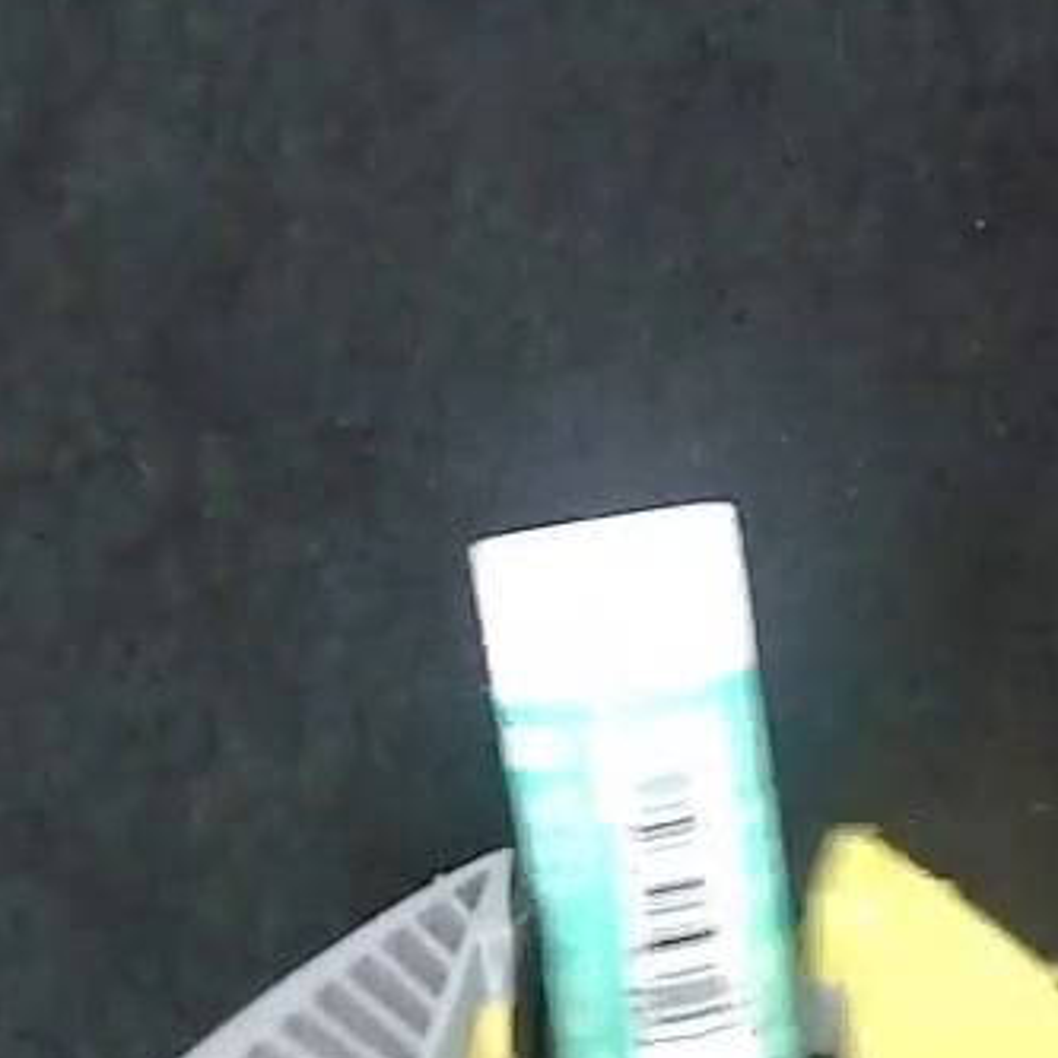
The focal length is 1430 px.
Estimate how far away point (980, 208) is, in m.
0.185
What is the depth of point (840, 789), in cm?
17.0
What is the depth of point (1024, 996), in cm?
11.4
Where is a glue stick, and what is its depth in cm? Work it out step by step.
Pixel: (627, 811)
Edges: (544, 974), (789, 939)
Span in pixels = √((789 - 544)² + (974 - 939)²) = 247 px
Real span ≈ 2.2 cm
Depth = focal length · real span / span in pixels = 1430 · 2.2 / 247 = 12.7 cm
